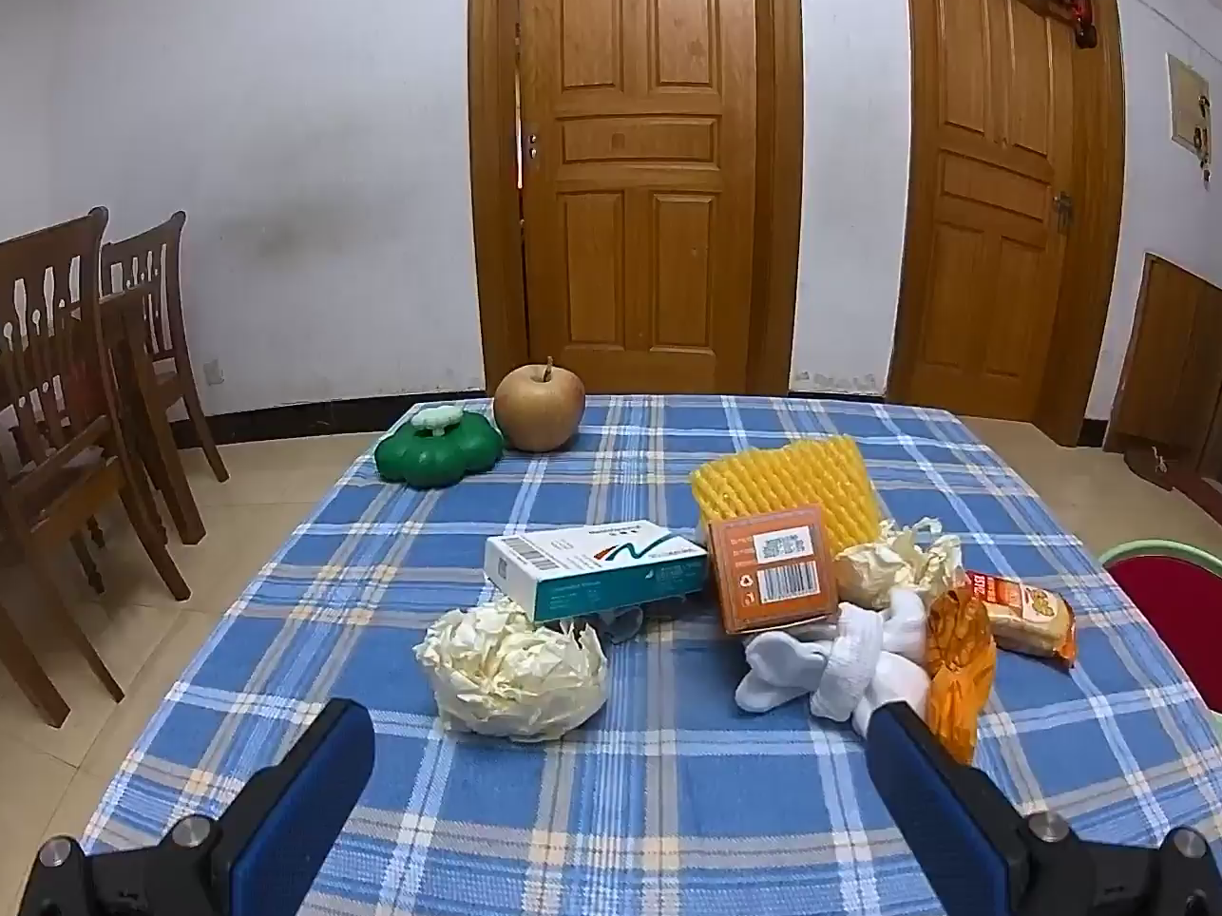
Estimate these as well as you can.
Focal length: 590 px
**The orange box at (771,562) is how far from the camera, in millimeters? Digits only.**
211

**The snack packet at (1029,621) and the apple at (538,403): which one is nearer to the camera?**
snack packet

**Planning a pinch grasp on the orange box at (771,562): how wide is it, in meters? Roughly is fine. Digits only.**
0.04

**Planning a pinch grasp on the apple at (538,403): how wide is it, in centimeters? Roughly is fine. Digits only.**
7

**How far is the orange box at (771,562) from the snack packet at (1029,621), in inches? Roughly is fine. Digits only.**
6

